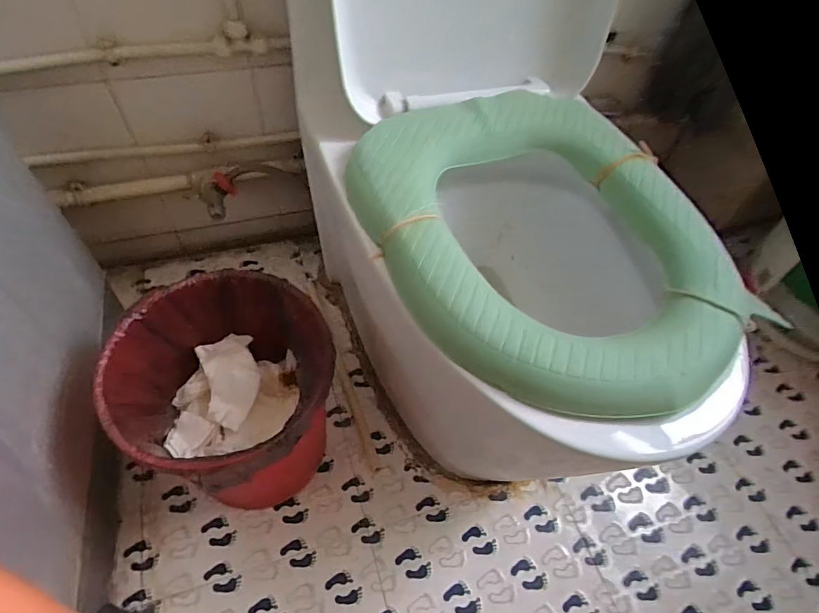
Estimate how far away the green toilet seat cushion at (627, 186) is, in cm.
47.7
